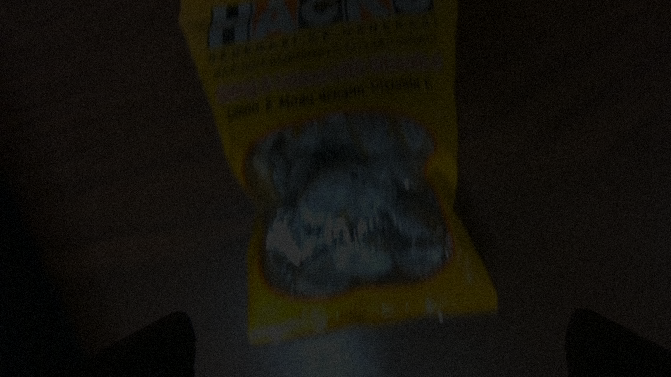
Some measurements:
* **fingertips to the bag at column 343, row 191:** 7 centimetres
